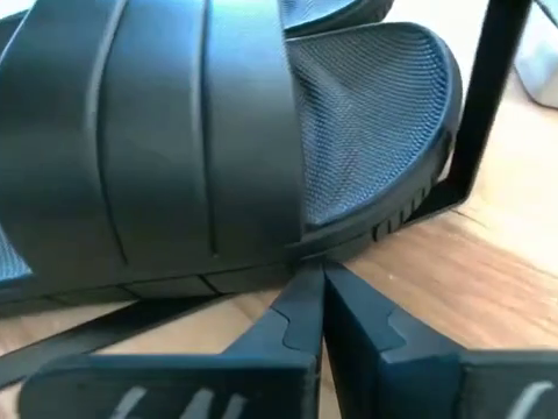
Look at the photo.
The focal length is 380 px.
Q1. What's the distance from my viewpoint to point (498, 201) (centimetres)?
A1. 12.5 centimetres

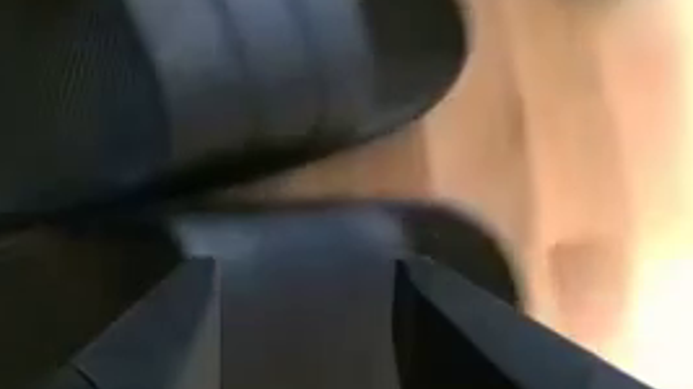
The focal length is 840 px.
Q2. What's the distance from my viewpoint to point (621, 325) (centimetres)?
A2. 31.1 centimetres

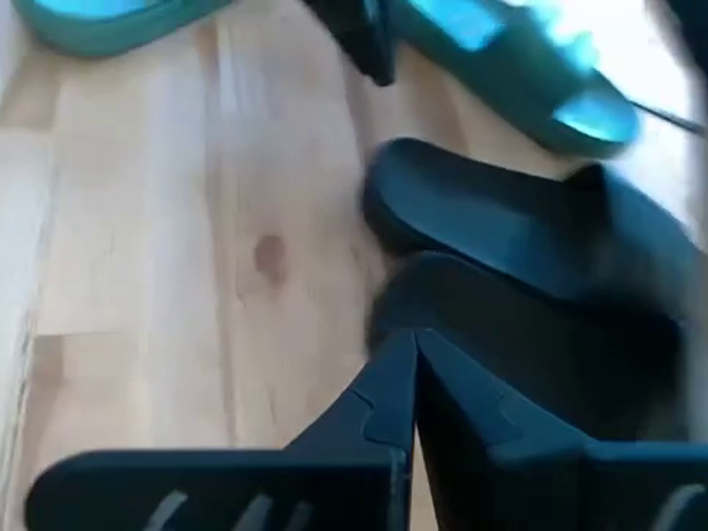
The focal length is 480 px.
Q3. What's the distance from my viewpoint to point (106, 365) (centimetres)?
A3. 22.9 centimetres

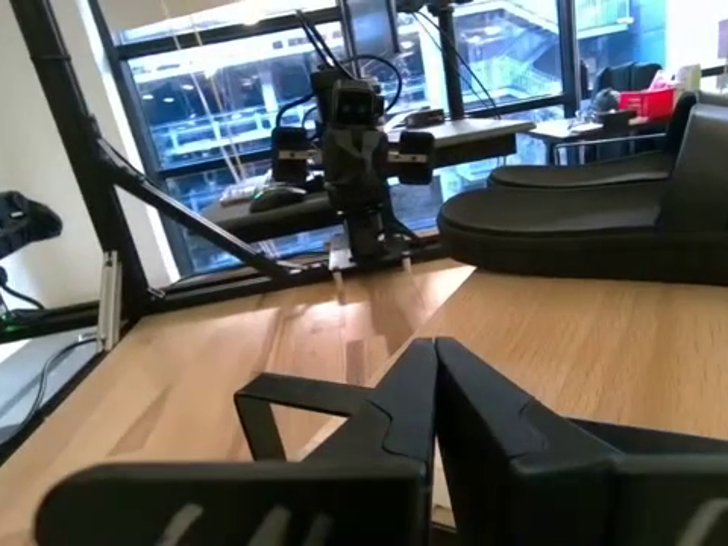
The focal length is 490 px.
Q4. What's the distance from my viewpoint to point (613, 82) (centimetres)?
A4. 311.2 centimetres

